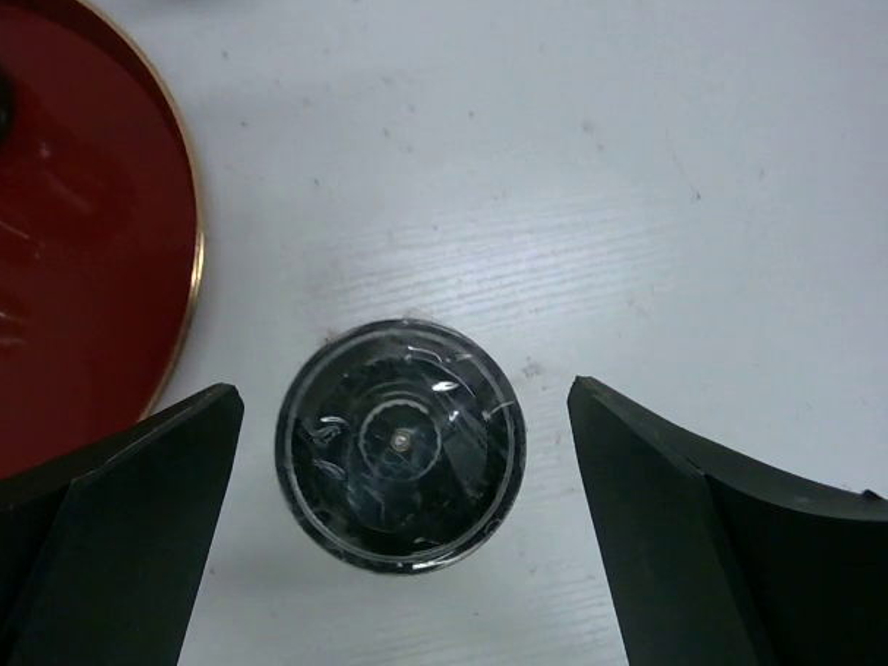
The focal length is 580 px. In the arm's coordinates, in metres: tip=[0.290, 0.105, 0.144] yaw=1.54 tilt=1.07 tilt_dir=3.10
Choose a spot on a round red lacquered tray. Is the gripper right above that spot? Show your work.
Round red lacquered tray: pixel (76, 223)
Going straight down, the gripper lands at: (403, 394)
Error right in the picture ≈ -0.162 m
Error up in the picture ≈ 0.094 m
Picture right, in the arm's axes = (cos(yaw), sin(yaw)) = (cos(1.54), sin(1.54)) = (0.031, 1.000)
Picture up, in the arm's axes = (-sin(yaw), cos(yaw)) = (-1.000, 0.031)
Move = error right · picture right + error up · picture up = -0.162 · (0.031, 1.000) + 0.094 · (-1.000, 0.031) = (-0.099, -0.159) m
Goal = tip + move = (0.290, 0.105) + (-0.099, -0.159) = (0.191, -0.054) m
Length of the move = √((-0.099)² + (-0.159)²) = 0.187 m
Lined up (within 0.02 m)? 0.187 ≥ 0.02, so no
